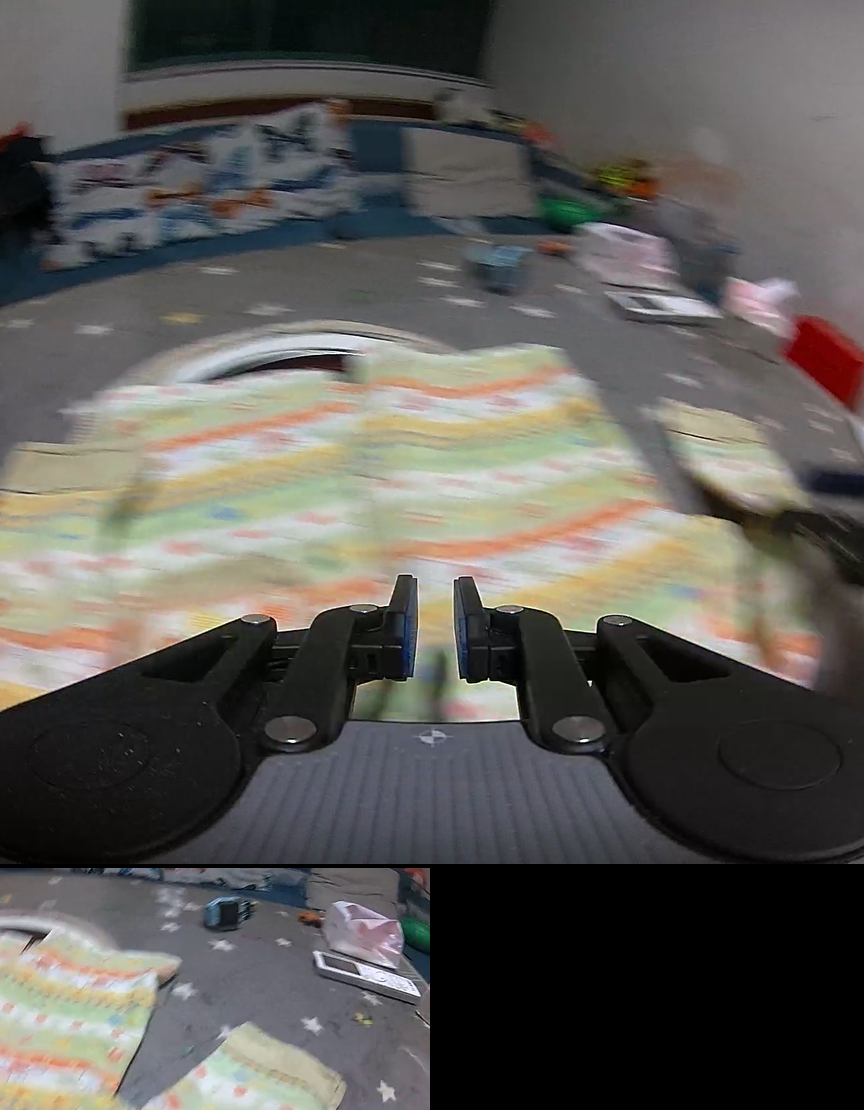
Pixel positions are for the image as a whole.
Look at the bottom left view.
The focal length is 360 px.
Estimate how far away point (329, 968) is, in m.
0.40
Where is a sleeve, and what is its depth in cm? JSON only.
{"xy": [250, 1100], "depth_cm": 23.1}
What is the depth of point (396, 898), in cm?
179.3
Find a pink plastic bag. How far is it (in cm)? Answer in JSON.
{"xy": [364, 931], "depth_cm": 45.0}
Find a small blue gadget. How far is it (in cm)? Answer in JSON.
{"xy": [227, 912], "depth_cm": 44.7}
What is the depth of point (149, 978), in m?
0.31
